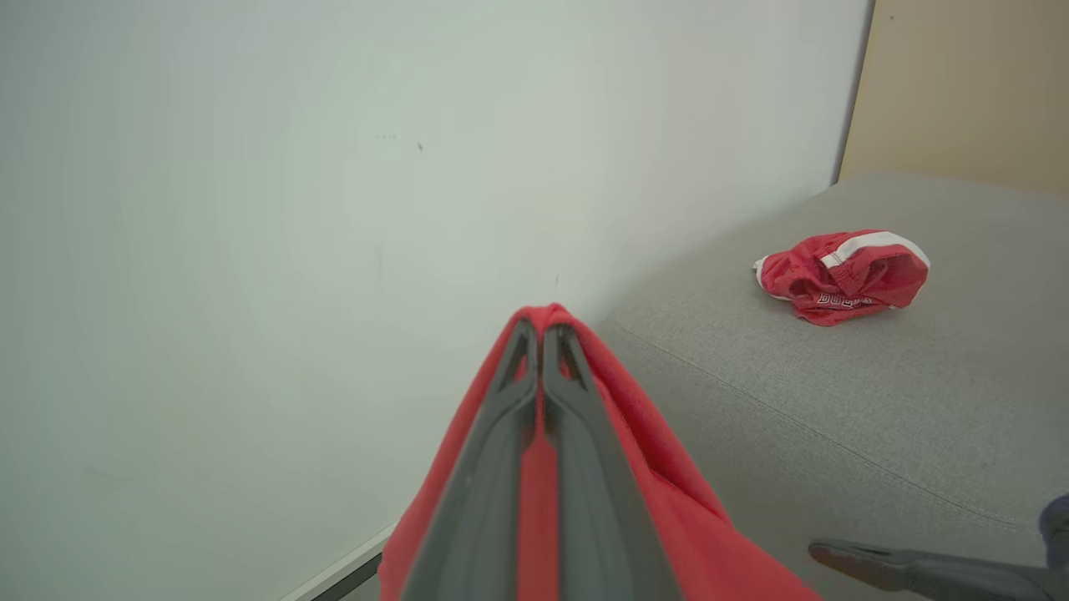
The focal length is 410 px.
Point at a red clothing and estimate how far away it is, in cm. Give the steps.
Pixel: (852, 274)
Opposite edges: (833, 234), (855, 316)
Size in pixels = sqrt((855 - 833)^2 + (316 - 234)^2) = 85 px
Actual size ≈ 10.7 cm
Depth = focal length * actual size / size in pixels = 410 * 10.7 / 85 = 51.6 cm
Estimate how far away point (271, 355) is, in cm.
46.0
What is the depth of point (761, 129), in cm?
92.9
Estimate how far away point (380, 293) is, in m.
0.516
